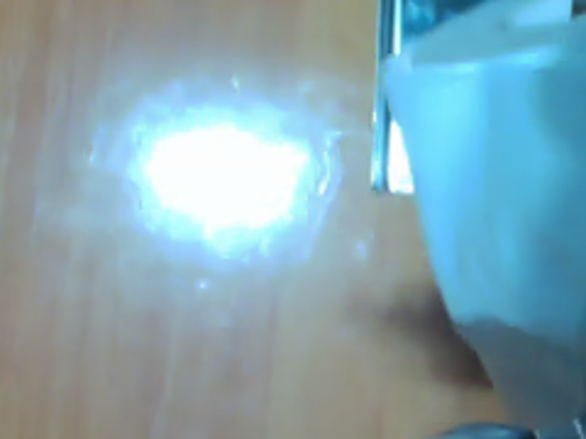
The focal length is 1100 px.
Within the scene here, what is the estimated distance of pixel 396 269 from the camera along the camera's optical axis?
330 millimetres

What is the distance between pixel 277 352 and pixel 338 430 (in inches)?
1.16

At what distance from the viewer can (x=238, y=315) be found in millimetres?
334

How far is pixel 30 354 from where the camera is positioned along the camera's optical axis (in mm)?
340

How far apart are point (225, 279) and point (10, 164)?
7.0 cm

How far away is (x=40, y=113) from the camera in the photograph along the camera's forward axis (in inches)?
13.22

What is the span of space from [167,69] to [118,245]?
2.10 inches

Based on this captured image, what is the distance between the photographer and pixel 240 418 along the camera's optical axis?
33.6 cm

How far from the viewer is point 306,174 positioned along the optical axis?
1.086ft

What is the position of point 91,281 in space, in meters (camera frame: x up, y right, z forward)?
(-0.018, -0.057, 0.337)

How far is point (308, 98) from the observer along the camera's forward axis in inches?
12.99

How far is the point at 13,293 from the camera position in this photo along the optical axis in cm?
33.9

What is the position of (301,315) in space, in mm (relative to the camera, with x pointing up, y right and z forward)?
(-28, 3, 333)

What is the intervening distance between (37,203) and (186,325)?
0.056 m

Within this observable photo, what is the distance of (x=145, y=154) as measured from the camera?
0.334m

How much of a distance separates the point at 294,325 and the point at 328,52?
82mm

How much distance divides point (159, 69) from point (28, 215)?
57mm

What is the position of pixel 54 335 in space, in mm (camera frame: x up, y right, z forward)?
(-33, -68, 339)
